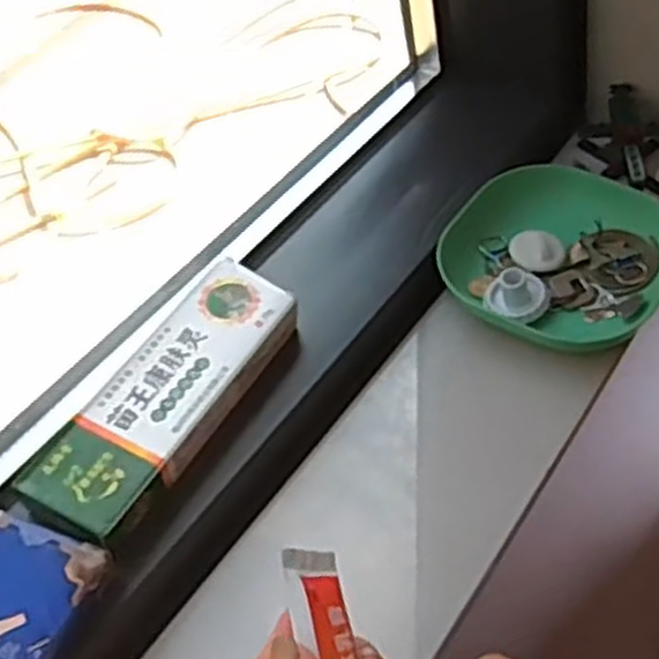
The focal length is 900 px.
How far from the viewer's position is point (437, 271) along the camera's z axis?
1.595 ft

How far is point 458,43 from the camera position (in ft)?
1.825

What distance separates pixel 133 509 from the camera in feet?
1.298

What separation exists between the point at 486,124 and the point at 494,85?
0.085 ft

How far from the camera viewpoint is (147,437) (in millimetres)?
407

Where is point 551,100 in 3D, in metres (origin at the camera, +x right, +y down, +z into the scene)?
(0.139, -0.145, 0.546)

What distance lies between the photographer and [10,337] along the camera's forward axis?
232.6cm

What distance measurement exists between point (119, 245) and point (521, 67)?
2030 millimetres

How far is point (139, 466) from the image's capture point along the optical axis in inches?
15.81

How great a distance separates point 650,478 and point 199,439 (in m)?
1.259

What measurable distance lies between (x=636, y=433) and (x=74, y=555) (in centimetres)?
129.3

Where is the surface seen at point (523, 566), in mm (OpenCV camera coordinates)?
(345, 419, 1569)

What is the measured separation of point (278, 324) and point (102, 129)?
8.008 ft

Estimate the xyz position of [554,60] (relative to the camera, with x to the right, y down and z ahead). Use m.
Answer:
(0.140, -0.168, 0.537)

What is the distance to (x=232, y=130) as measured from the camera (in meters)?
2.627

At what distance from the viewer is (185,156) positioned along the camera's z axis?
2.647 metres

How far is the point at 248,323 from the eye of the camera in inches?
17.33

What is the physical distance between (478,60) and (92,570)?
0.368 meters
